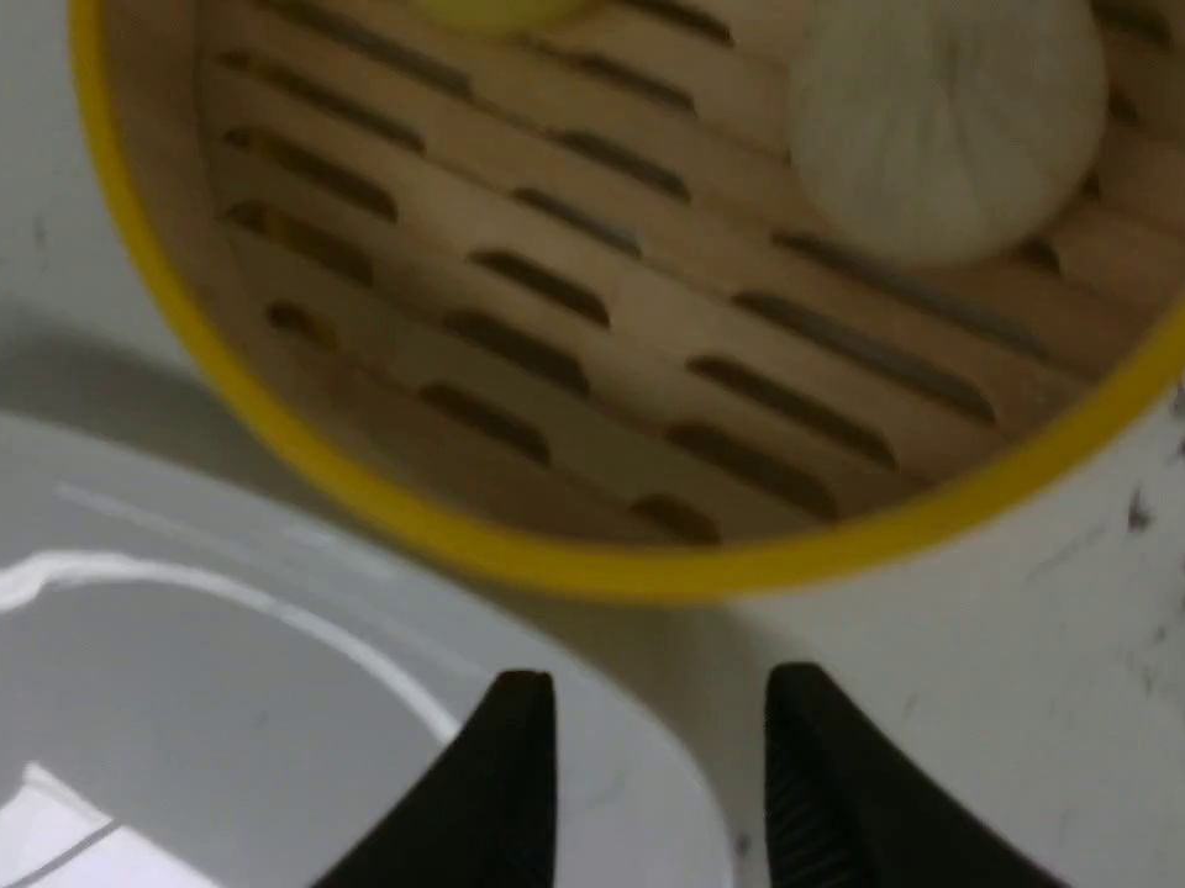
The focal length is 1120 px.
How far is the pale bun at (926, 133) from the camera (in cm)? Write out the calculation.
Physical span ≈ 5.6 cm
Opposite edges: (789, 133), (1101, 133)
Span in the image = 1101 − 789 = 312 px
Depth = focal length × physical span ÷ span in the image = 1120 × 5.6 ÷ 312 = 20.1 cm
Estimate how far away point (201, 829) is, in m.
0.262
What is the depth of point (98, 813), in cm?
26.8
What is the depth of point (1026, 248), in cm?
20.8
